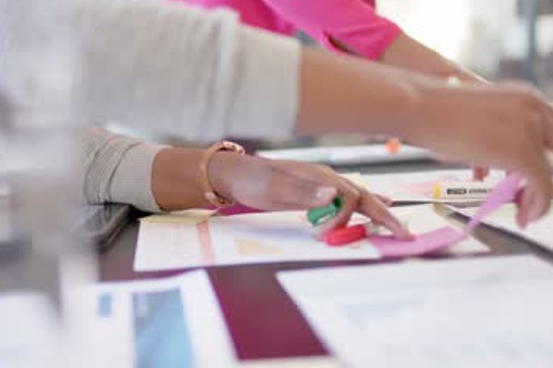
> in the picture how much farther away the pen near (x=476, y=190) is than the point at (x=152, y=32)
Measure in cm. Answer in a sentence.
It's 36.3 centimetres deeper.
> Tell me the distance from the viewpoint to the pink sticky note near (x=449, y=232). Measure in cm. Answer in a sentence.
The pink sticky note near (x=449, y=232) sits about 96.4 centimetres away.
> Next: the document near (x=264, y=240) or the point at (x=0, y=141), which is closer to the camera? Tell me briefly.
The point at (x=0, y=141).
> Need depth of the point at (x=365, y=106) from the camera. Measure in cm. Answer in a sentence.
The camera is 79.4 centimetres from the point at (x=365, y=106).
